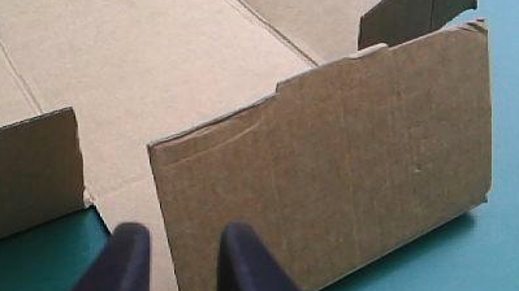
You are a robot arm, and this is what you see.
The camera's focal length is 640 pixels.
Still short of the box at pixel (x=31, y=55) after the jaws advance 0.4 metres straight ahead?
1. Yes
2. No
2
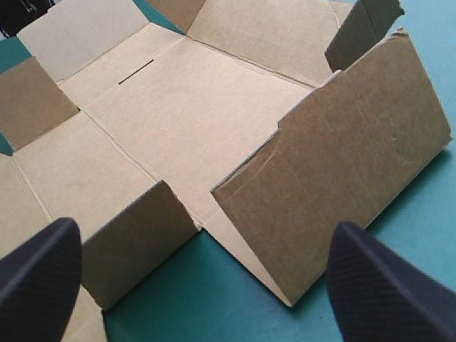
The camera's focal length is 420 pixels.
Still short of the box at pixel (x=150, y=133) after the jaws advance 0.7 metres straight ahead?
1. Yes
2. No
2
